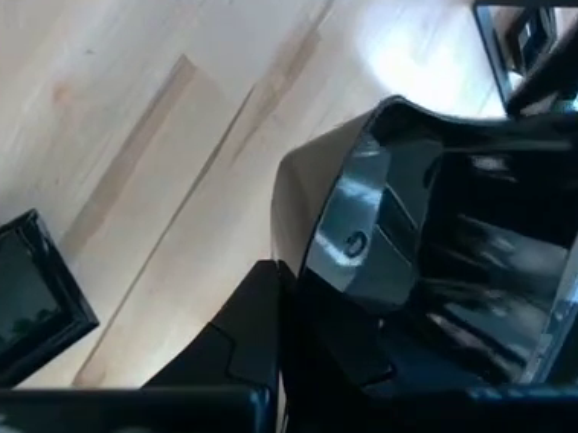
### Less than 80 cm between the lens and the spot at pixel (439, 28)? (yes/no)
Yes

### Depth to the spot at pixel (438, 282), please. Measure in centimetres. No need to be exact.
15 cm

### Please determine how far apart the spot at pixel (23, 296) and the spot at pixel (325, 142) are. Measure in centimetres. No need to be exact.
14 cm

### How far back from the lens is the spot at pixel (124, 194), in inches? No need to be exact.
8 in

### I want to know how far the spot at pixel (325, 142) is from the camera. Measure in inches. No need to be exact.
4 in

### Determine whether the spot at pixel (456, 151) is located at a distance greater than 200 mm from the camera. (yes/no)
No

